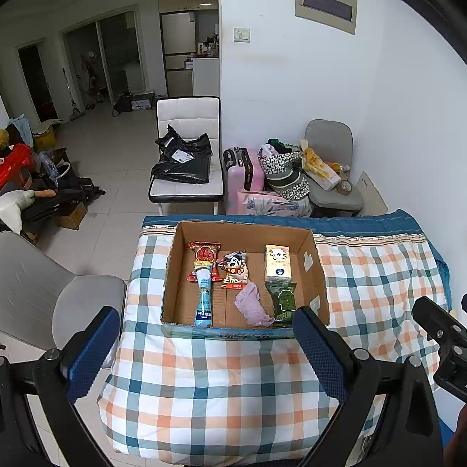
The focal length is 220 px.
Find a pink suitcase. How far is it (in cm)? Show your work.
Location: (245, 172)
Edges: (225, 181), (264, 179)
Apparent size = sqrt((264 - 225)^2 + (181 - 179)^2) = 39 px
True size ≈ 24.2 cm
Depth = focal length * true size / apparent size = 220 * 24.2 / 39 = 136.5 cm
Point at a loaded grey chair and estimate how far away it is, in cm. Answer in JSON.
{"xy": [331, 142], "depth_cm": 123.1}
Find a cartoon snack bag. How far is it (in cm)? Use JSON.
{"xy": [234, 269], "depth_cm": 53.8}
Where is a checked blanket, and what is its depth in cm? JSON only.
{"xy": [221, 388], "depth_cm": 40.6}
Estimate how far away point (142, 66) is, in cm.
290.5
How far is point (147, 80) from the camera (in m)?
3.12
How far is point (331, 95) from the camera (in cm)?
100.2
